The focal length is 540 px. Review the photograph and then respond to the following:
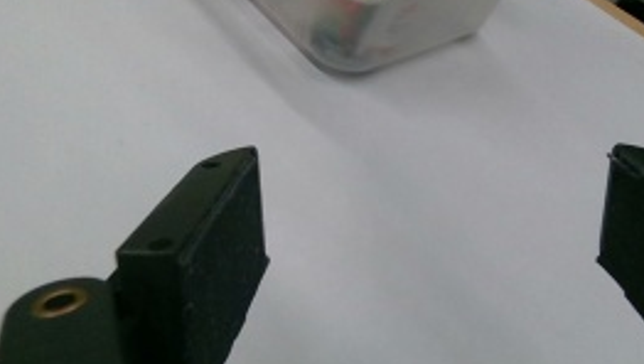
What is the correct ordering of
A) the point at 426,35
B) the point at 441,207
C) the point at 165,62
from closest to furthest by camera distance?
the point at 441,207, the point at 165,62, the point at 426,35

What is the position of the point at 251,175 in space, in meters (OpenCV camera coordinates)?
(-0.012, -0.001, 0.094)

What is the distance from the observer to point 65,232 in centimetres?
19.0

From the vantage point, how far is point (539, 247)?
8.92 inches

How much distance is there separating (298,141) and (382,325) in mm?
88

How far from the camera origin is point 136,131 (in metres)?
0.223

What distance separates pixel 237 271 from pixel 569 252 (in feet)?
0.618

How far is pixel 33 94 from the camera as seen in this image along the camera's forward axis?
0.735ft

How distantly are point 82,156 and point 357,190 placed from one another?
0.106m

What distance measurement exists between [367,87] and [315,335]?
0.440 feet

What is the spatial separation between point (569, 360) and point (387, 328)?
7.1cm

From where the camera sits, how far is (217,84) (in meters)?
0.249

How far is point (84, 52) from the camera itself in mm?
245

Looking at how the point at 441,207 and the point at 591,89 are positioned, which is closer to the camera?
the point at 441,207

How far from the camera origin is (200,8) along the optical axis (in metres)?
0.282

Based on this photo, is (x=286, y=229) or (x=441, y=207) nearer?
(x=286, y=229)

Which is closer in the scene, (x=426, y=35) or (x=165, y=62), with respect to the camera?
(x=165, y=62)

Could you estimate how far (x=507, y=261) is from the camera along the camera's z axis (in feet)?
0.718

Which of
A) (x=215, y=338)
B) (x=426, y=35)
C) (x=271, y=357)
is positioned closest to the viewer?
(x=215, y=338)

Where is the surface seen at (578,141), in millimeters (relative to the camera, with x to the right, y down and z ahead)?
(142, -22, 280)

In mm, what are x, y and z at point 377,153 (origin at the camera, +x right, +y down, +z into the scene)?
(26, -13, 242)

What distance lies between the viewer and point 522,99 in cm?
29.3

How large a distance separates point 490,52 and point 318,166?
0.504 ft
